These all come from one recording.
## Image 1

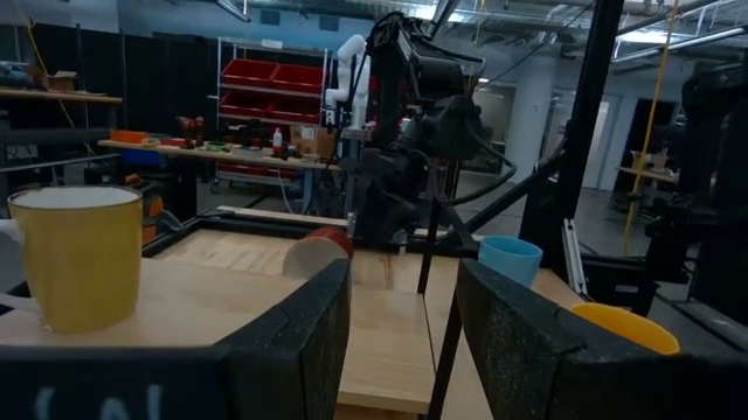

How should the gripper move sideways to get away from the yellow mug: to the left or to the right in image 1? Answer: right
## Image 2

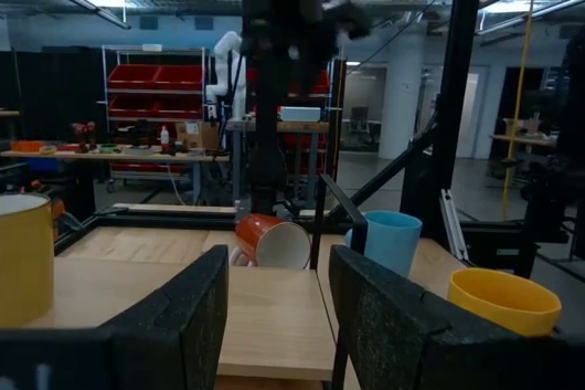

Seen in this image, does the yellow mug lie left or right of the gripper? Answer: right
